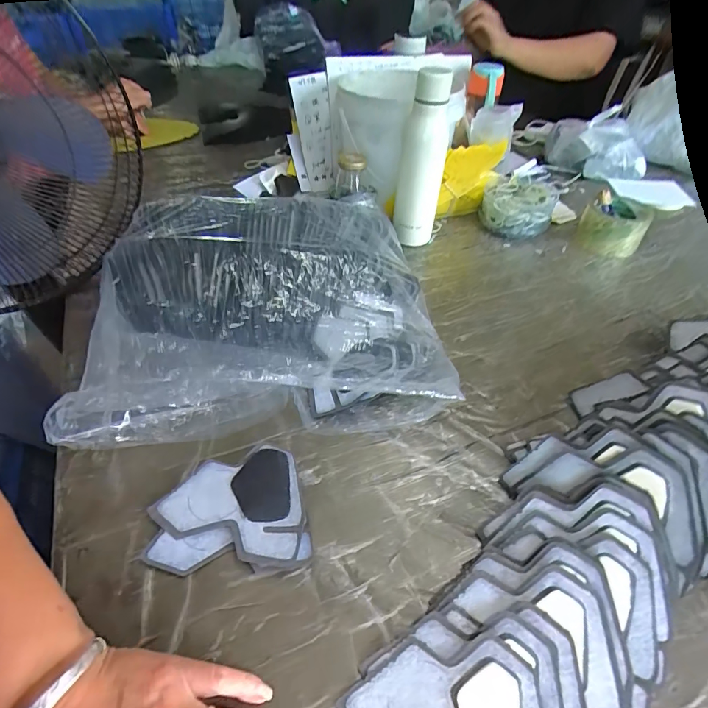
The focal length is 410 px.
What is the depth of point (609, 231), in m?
0.656
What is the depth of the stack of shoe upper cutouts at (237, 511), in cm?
35.2
